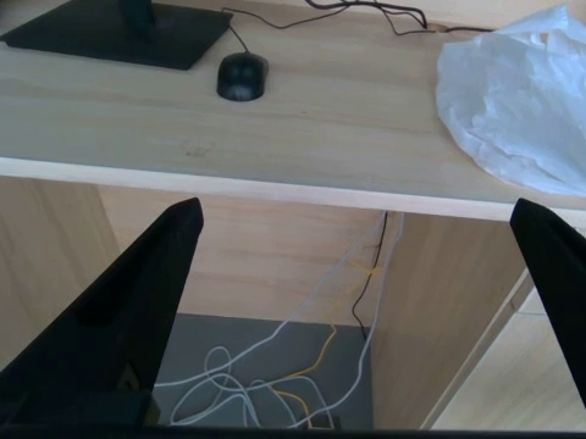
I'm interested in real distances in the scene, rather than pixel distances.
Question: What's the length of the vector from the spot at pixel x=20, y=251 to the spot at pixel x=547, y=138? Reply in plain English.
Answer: Between the spot at pixel x=20, y=251 and the spot at pixel x=547, y=138, the distance is 33.9 inches.

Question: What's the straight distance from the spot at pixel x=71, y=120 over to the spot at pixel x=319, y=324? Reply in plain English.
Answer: The straight-line distance between the spot at pixel x=71, y=120 and the spot at pixel x=319, y=324 is 40.6 inches.

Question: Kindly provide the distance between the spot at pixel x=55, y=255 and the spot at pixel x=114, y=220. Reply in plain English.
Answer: The distance separating the spot at pixel x=55, y=255 and the spot at pixel x=114, y=220 is roughly 7.6 inches.

